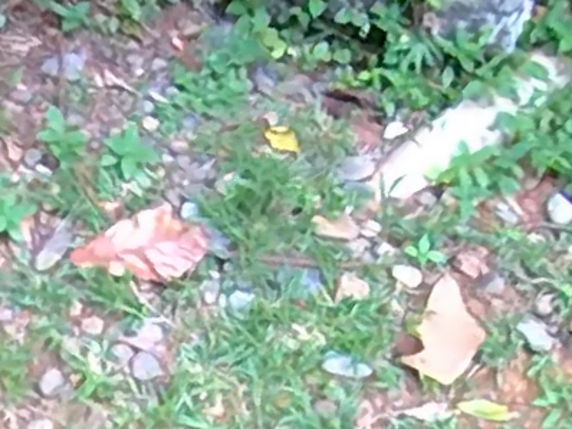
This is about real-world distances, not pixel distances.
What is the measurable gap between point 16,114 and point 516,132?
2.186ft

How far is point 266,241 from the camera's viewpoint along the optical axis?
3.464ft

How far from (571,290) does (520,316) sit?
0.260 feet

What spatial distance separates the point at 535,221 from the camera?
3.782ft

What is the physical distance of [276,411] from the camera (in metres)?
0.948

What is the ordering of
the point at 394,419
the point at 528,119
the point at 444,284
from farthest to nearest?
the point at 528,119, the point at 444,284, the point at 394,419

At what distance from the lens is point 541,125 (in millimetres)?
1198

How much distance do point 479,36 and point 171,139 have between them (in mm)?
450

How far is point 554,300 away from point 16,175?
26.85 inches

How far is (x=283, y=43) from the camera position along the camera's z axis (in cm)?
127.9

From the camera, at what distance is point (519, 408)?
3.279ft

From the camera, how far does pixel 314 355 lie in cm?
98.9

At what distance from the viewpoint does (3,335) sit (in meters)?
0.978

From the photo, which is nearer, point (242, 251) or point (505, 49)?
point (242, 251)

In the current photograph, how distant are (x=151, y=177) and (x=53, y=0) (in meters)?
0.344

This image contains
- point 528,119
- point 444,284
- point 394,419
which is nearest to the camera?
point 394,419

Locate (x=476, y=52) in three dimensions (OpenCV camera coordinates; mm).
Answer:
(260, -222, 1201)

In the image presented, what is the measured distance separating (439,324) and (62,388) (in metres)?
0.431

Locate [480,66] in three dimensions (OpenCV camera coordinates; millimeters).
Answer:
(267, -203, 1205)

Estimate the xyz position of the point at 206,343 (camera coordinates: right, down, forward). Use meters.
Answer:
(-0.090, 0.146, 0.992)

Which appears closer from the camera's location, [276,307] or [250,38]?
[276,307]

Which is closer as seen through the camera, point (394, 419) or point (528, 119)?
point (394, 419)

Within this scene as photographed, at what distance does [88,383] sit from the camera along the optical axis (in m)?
0.960
